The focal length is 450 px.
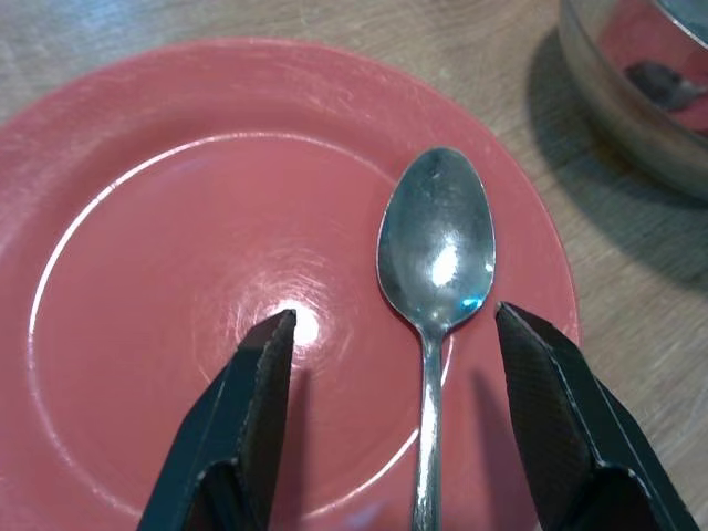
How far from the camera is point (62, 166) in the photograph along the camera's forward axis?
0.14 m

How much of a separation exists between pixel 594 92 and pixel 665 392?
0.11 metres

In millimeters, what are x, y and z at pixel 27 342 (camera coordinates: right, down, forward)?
(-93, 22, 126)

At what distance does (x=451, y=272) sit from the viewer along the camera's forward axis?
139 mm

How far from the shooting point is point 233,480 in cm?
6.6

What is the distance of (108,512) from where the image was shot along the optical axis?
111mm

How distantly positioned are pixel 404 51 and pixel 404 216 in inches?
3.65

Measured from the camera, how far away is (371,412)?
13.1 centimetres

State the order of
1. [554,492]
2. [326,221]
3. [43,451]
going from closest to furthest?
[554,492] < [43,451] < [326,221]

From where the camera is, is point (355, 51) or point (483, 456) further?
point (355, 51)

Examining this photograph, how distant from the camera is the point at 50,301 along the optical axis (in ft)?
0.43

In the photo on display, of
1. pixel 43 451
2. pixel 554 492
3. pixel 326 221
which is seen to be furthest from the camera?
pixel 326 221

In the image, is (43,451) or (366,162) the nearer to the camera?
(43,451)

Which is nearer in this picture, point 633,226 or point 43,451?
point 43,451

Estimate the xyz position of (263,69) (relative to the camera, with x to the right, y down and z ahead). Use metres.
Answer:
(-0.034, -0.071, 0.163)

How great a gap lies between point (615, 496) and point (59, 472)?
0.12 meters

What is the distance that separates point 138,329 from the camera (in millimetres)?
132

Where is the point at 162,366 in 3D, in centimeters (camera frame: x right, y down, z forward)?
(-5.6, 2.9, 12.9)

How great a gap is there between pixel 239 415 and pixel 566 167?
168 millimetres

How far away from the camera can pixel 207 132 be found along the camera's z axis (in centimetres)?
16.2

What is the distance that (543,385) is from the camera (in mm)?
84

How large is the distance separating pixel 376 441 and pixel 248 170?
0.328ft

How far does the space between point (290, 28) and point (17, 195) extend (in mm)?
123
